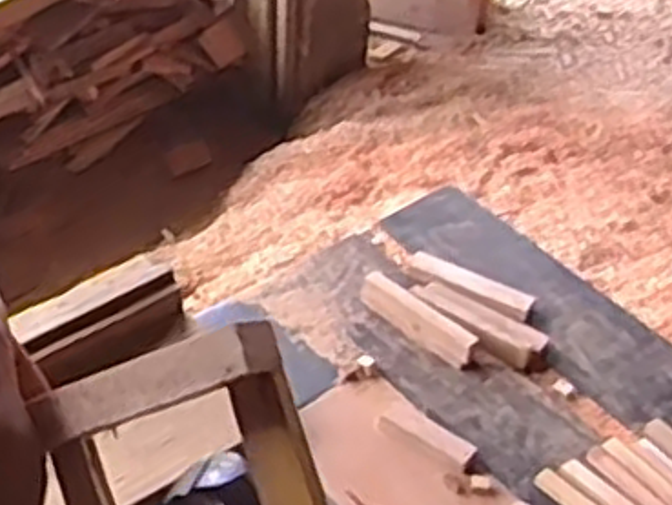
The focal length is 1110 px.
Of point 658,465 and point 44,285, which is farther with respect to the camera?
point 44,285

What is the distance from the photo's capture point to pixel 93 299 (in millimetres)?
1095

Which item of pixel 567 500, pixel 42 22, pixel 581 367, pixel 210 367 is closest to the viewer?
pixel 210 367

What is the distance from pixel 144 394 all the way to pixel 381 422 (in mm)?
742

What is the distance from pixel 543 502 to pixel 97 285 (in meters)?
0.482

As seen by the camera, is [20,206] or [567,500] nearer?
[567,500]

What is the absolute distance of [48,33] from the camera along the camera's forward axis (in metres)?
2.331

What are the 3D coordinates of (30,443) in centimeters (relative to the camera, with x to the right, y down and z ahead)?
(-9.4, 5.9, 33.3)

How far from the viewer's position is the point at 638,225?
236.3 cm

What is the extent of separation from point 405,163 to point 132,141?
2.126 feet

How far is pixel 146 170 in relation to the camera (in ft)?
8.709

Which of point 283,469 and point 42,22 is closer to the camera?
point 283,469

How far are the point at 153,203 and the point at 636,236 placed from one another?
1119 mm

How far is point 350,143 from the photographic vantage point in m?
2.528

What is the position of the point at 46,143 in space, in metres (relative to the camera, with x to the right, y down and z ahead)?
(-0.632, -0.235, 2.413)

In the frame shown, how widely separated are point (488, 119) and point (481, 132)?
0.069 m

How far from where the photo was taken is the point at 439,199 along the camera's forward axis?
1289 mm

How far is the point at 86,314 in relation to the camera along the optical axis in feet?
3.575

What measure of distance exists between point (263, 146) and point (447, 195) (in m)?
1.595

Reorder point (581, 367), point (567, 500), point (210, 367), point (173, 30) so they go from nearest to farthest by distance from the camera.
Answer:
point (210, 367), point (567, 500), point (581, 367), point (173, 30)

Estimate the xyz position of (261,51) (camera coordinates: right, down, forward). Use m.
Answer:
(-0.179, -0.466, 2.656)

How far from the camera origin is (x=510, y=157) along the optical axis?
2536mm

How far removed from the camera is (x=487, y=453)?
40.83 inches
